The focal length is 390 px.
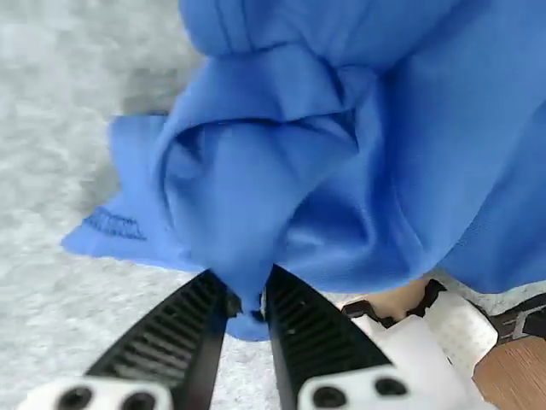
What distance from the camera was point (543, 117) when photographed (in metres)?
0.159

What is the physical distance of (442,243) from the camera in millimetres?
159

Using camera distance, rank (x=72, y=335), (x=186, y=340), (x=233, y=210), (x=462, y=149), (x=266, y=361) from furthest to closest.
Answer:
(x=266, y=361), (x=72, y=335), (x=462, y=149), (x=233, y=210), (x=186, y=340)

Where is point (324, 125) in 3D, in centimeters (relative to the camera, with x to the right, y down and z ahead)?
(2.1, -2.6, 13.2)

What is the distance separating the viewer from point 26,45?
125mm

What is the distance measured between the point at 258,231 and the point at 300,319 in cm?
3.3

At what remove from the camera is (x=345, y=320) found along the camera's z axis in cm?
9.9

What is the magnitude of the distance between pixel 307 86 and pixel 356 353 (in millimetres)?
81

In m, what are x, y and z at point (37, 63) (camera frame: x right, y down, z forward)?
(-0.074, -0.046, 0.128)

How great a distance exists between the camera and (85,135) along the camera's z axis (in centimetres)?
14.4

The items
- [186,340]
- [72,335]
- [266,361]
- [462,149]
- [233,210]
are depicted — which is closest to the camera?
[186,340]

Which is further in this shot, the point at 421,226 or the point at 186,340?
the point at 421,226

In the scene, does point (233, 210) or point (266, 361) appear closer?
point (233, 210)

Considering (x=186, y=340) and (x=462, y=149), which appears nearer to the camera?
(x=186, y=340)

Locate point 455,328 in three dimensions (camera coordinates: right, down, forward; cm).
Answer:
(11.6, 7.6, 23.6)

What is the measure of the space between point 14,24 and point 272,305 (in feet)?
0.385

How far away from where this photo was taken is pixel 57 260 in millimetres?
174

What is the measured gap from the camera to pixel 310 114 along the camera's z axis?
128 mm

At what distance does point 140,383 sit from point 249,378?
0.636 ft

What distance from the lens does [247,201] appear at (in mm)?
123

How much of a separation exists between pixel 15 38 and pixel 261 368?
0.705ft

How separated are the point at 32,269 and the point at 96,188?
5.4cm

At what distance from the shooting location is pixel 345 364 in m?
0.085
